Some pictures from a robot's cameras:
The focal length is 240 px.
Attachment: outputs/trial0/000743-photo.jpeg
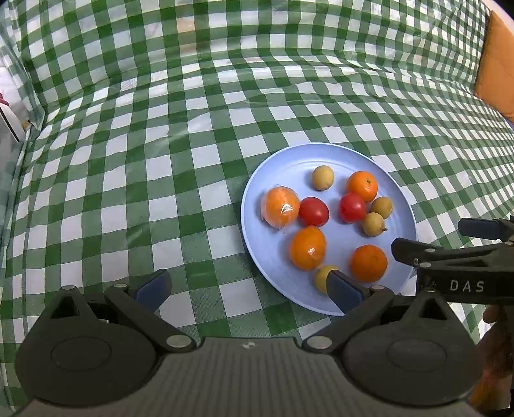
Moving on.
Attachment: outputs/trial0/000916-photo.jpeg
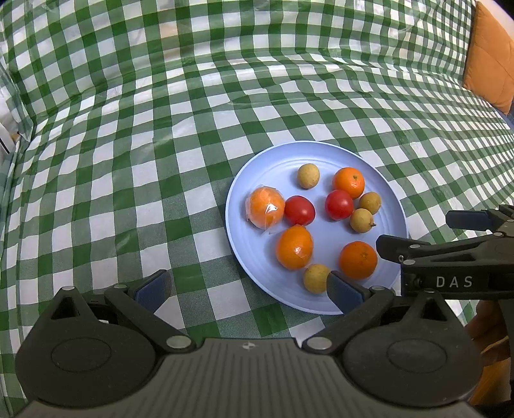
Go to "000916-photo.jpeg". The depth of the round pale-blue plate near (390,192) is 242 millimeters.
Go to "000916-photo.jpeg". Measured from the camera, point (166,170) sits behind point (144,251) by 50 millimeters.
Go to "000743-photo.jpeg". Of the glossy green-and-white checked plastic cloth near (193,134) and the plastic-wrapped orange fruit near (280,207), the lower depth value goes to the plastic-wrapped orange fruit.
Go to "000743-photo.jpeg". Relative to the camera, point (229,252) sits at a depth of 225 millimeters.
